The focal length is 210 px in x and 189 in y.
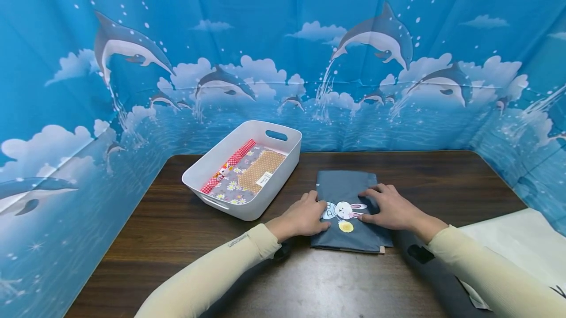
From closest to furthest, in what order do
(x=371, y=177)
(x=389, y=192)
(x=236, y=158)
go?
(x=389, y=192) → (x=371, y=177) → (x=236, y=158)

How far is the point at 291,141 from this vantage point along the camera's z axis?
2.150 feet

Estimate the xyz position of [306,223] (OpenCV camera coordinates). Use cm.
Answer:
(3.3, 14.3, 40.9)

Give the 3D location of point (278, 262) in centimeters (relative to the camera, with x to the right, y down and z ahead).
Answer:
(-2.4, 25.3, 45.7)

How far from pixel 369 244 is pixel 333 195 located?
152mm

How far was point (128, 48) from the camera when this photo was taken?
0.480m

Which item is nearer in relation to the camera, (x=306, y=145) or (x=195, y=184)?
(x=195, y=184)

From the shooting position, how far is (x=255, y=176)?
612mm

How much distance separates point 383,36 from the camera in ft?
1.519

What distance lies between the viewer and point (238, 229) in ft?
1.695

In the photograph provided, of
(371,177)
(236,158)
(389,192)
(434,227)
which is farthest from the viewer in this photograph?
(236,158)

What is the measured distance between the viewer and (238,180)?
0.602m

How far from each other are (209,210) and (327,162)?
404 millimetres

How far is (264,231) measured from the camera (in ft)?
1.175

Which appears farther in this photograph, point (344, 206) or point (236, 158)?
point (236, 158)

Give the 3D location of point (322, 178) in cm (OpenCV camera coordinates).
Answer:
(9.1, 6.6, 59.4)

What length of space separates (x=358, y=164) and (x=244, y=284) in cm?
48.1

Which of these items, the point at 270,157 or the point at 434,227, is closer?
the point at 434,227

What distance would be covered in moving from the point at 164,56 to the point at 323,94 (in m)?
0.413

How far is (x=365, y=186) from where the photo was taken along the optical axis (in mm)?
571

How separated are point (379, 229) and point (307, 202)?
0.186 m

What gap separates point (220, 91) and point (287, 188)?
350mm

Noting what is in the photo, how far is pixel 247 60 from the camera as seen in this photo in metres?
0.522
